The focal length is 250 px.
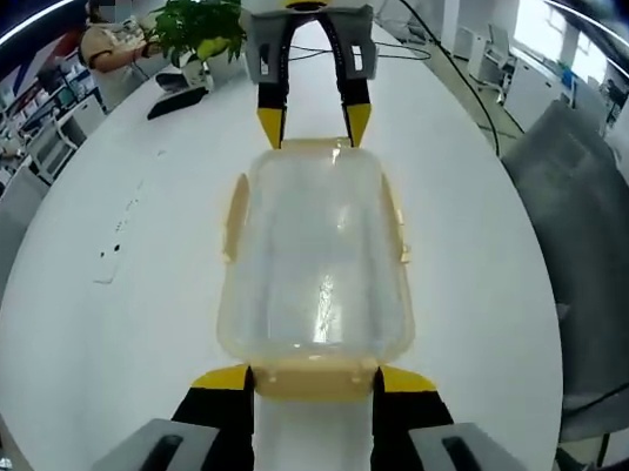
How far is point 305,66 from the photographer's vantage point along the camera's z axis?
562mm

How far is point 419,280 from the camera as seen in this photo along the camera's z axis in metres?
0.221

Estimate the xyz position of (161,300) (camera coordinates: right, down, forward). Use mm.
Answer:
(-166, 67, 227)

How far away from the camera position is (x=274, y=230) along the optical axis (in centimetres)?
21.0

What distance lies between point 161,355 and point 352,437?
7.65 inches

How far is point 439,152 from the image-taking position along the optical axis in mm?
325

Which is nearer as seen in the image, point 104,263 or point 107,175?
point 104,263

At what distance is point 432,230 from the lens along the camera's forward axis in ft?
0.822

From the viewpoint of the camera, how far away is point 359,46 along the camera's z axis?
146 millimetres

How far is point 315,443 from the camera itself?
5.82 inches

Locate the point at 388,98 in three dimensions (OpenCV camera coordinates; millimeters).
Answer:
(146, -276, 427)

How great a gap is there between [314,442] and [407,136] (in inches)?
15.82

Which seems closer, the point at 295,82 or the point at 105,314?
the point at 105,314

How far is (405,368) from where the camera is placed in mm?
178

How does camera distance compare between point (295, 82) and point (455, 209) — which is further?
point (295, 82)

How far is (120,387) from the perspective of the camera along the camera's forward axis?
0.558ft

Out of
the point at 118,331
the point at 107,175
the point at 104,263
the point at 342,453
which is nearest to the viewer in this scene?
the point at 342,453

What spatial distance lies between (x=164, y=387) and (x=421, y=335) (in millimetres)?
249

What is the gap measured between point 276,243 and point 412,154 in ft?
0.786

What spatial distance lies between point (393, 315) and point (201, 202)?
26.2cm

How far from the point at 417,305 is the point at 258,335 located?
14.2 centimetres

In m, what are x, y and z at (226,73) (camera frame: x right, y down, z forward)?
(-0.237, -0.446, 0.543)

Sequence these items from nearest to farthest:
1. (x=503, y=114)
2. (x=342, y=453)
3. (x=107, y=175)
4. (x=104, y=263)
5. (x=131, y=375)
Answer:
(x=342, y=453), (x=131, y=375), (x=104, y=263), (x=107, y=175), (x=503, y=114)
